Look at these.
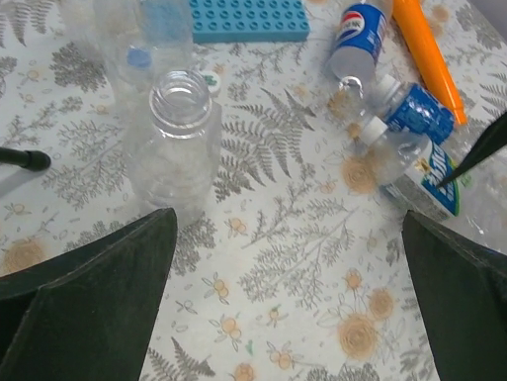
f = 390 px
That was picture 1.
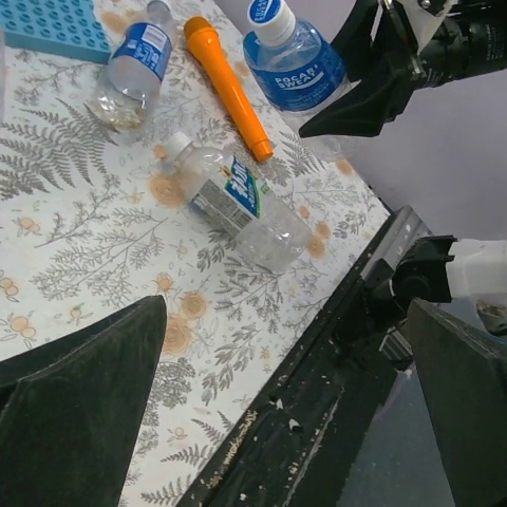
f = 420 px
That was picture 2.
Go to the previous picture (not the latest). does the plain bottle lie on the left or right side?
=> left
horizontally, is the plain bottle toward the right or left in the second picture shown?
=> left
